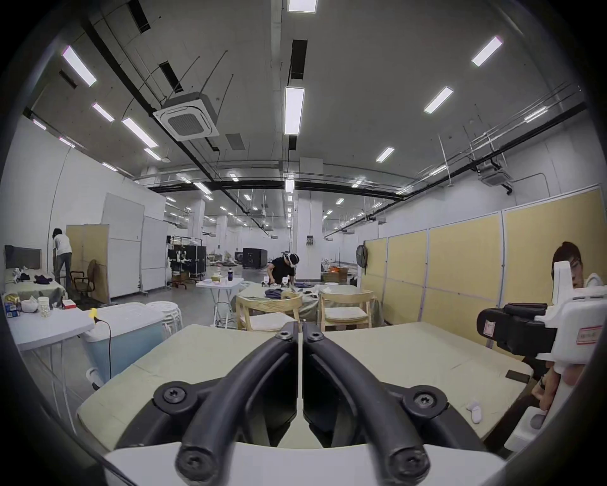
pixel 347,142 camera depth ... 237 in
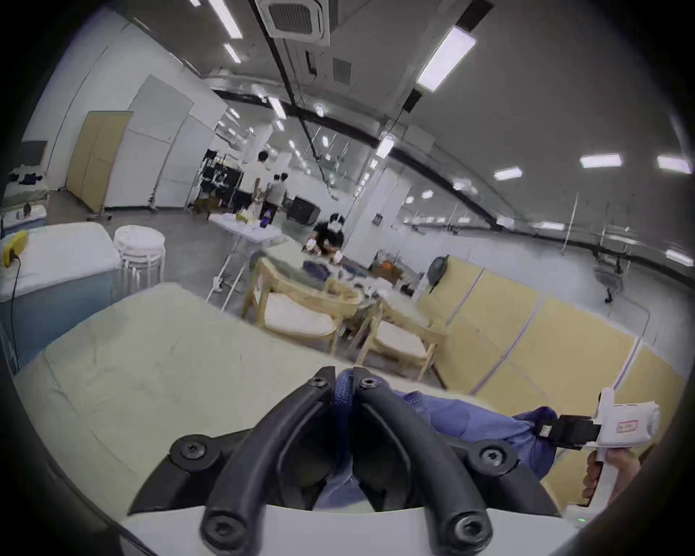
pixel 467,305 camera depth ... 90 in
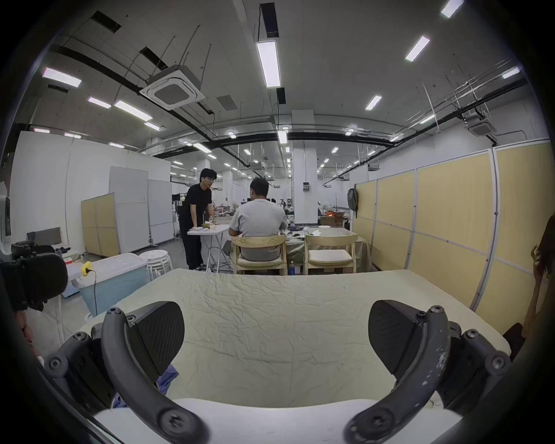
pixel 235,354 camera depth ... 18 in
